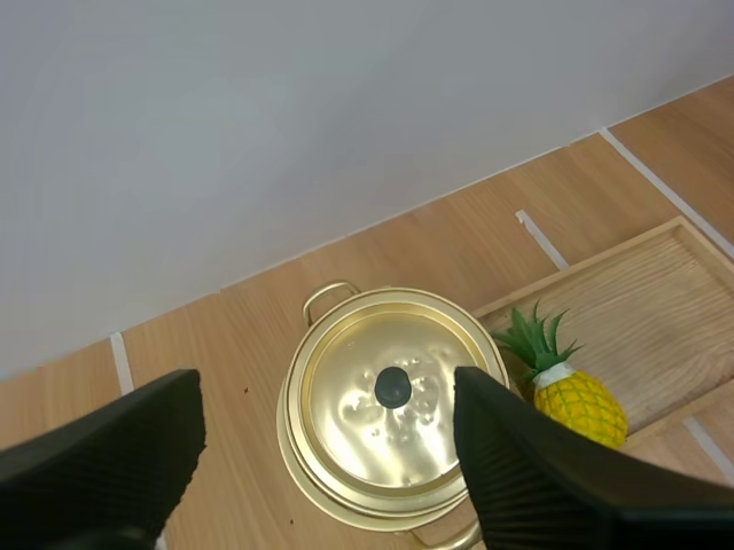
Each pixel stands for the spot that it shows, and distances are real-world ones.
Can you measure the point at x=41, y=117 to the point at x=552, y=391? A rough figure will do. About 39 centimetres.
Can you measure the point at x=198, y=159 to the point at x=115, y=518? A rough figure will do. About 29 centimetres.
Can you measure the point at x=251, y=476 to the point at x=465, y=207? A rough figure will do. About 35 centimetres.
the depth at the point at x=541, y=224? A rough figure will do. About 49 centimetres.
How far from the camera would you say the point at x=251, y=476 is? A rough figure will do. About 39 centimetres.
Let me know the depth of the point at x=198, y=159. A rough figure will do. About 32 centimetres.
Given the point at x=41, y=117 and the point at x=552, y=391, return the one closer to the camera. The point at x=41, y=117.
